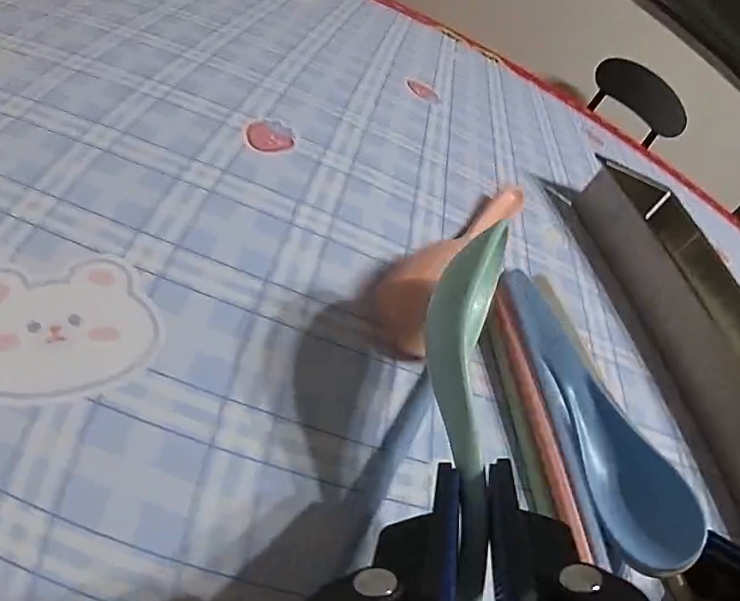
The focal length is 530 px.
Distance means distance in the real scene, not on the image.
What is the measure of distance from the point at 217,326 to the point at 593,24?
1294mm

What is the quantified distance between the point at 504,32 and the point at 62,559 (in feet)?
4.37

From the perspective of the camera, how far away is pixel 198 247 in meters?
0.18

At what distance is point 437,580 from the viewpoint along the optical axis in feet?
0.24

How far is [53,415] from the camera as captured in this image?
12.4cm

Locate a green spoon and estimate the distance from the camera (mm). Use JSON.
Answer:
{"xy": [462, 333], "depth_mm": 123}

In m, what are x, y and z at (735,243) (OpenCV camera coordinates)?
(0.436, -0.080, 0.527)

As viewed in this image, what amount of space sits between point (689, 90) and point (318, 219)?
1.37 m

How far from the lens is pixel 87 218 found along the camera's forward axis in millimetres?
170

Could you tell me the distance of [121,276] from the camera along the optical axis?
162 millimetres

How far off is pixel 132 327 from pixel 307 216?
9.2cm

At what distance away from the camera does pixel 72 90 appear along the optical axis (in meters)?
0.21

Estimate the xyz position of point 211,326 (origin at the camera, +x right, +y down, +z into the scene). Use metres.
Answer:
(-0.051, 0.007, 0.165)

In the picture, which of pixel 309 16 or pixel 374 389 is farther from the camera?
pixel 309 16

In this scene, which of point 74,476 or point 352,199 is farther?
point 352,199

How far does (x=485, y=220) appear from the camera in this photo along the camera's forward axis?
0.27m

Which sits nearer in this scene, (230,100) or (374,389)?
(374,389)

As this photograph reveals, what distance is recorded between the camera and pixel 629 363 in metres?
0.25
